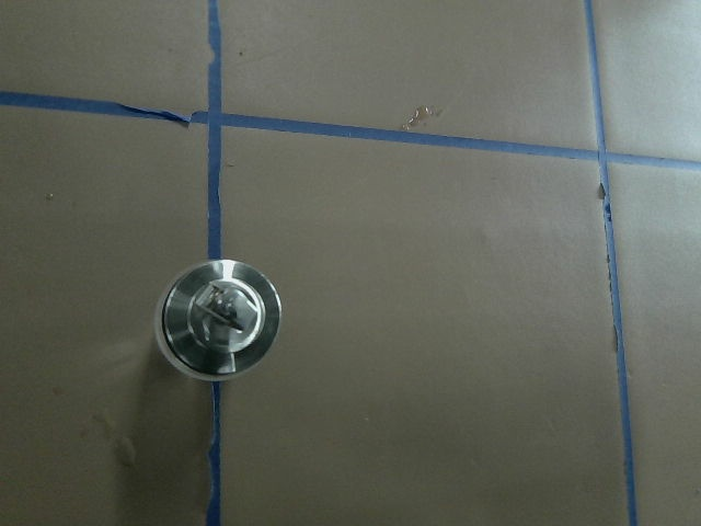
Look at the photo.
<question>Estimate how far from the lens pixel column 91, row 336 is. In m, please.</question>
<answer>0.353 m</answer>
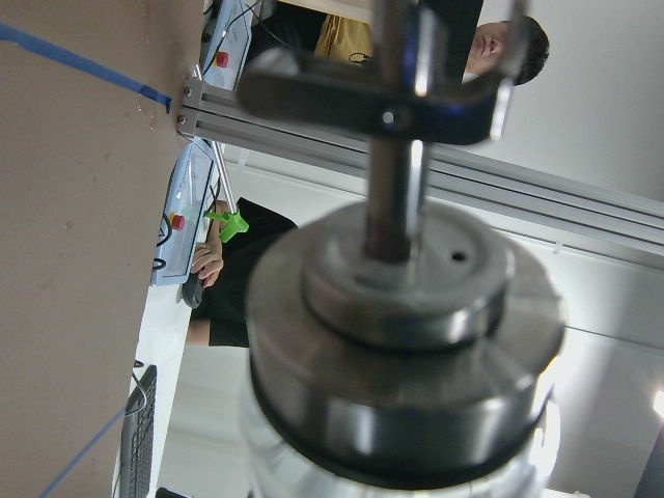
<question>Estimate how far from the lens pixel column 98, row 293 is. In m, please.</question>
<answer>0.480 m</answer>
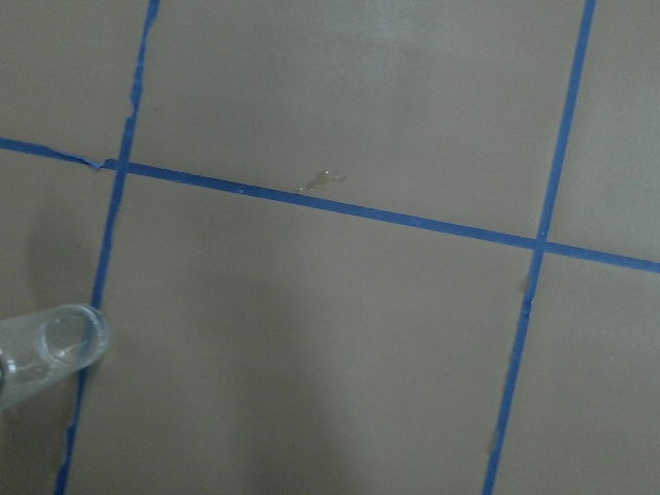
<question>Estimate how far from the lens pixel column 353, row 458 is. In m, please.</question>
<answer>0.457 m</answer>
